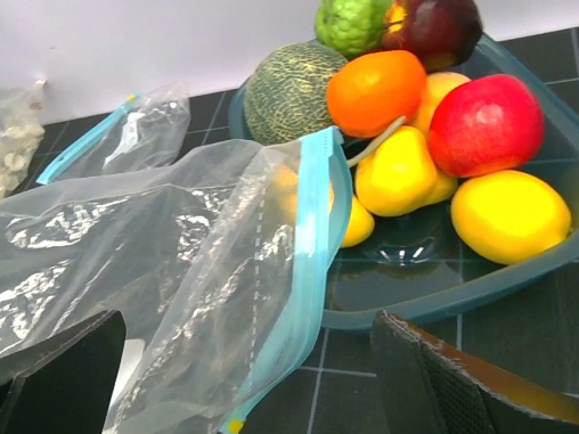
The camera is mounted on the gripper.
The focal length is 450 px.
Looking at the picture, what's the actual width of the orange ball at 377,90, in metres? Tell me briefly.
For the orange ball at 377,90, the width is 0.056 m.
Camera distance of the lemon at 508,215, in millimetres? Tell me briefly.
Measured from the camera, the lemon at 508,215 is 314 mm away.
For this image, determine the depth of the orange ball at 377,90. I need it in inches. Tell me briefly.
The range from the camera to the orange ball at 377,90 is 13.7 in.
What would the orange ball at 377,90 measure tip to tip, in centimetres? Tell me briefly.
A ruler laid along the orange ball at 377,90 would read about 8.0 cm.
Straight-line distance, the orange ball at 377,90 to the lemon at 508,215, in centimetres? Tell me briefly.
The distance separating the orange ball at 377,90 and the lemon at 508,215 is roughly 13.6 cm.
